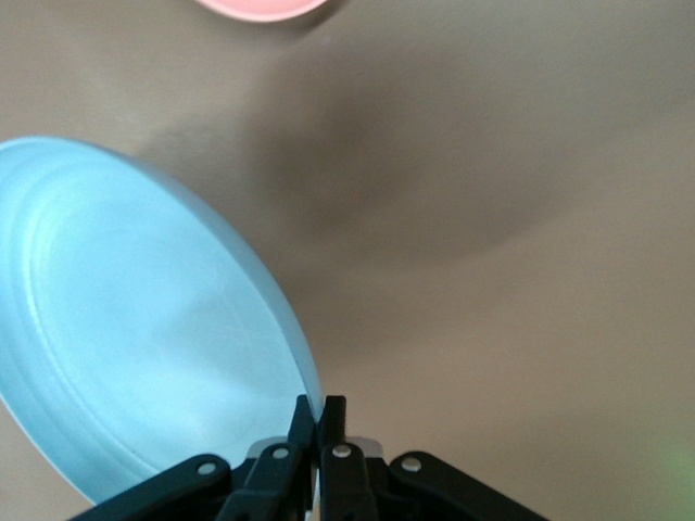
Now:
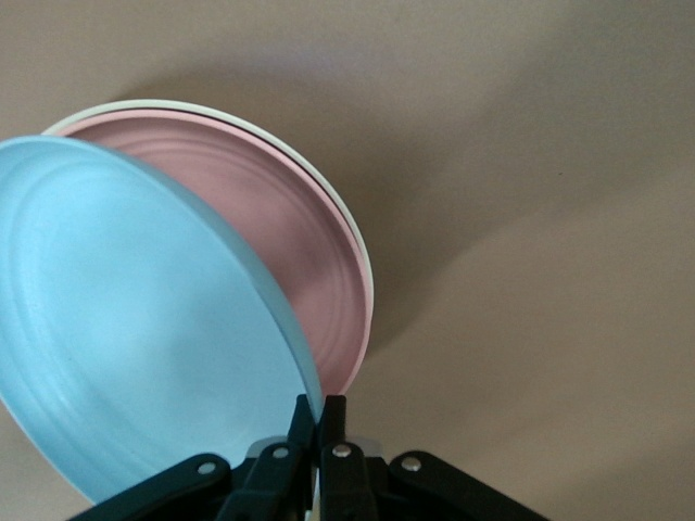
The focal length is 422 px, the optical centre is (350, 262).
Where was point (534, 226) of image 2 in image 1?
hidden
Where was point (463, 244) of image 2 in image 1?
hidden
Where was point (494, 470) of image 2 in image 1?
hidden
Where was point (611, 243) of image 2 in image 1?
[345, 388]
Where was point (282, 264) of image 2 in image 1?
hidden
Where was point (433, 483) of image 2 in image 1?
on the gripper
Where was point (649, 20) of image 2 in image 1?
[351, 310]
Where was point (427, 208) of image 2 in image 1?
hidden
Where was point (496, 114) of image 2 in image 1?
hidden
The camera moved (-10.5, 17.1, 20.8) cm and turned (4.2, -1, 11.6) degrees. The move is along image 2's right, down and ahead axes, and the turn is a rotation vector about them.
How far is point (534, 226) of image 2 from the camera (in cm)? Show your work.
Same point in image 1: hidden, so can't triangulate
Depth ≈ 21.6 cm
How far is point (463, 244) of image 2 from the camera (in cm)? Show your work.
Same point in image 1: hidden, so can't triangulate
Depth ≈ 22.3 cm
